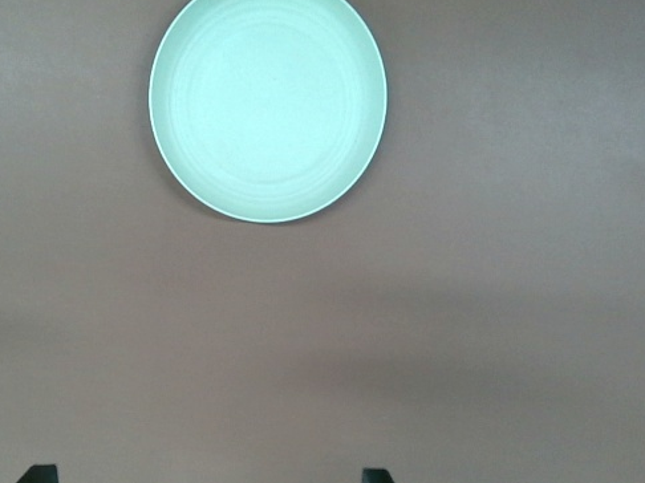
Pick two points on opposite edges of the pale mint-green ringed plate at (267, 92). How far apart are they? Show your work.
True size ≈ 22.5 cm
Edge pixels: (149, 97), (386, 97)
Apparent size = 386 - 149 = 237 px
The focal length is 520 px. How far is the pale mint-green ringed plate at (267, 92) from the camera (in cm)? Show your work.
Distance from the camera = focal length × true size / apparent size = 520 × 22.5 / 237 = 49.4 cm
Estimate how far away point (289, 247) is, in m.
0.542
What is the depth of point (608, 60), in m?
0.499
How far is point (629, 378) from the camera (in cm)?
58.8
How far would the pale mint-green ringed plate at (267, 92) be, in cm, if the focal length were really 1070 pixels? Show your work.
Distance from the camera = focal length × true size / apparent size = 1070 × 22.5 / 237 = 101.6 cm
